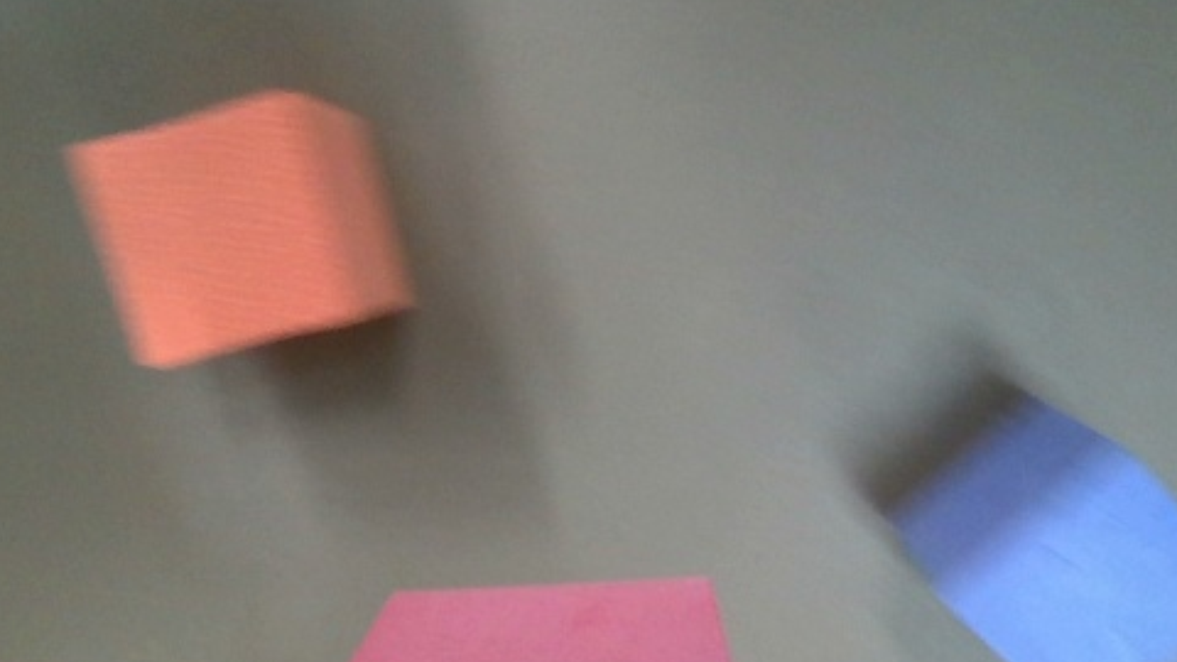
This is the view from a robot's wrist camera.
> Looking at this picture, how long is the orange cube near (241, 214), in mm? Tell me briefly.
Probably 86 mm.
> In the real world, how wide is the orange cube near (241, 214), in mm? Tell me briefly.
Around 59 mm, I'd say.
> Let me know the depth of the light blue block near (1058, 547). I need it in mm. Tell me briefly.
251 mm or so.
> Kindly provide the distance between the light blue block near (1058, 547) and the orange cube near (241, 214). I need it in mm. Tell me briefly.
About 230 mm, straight-line.
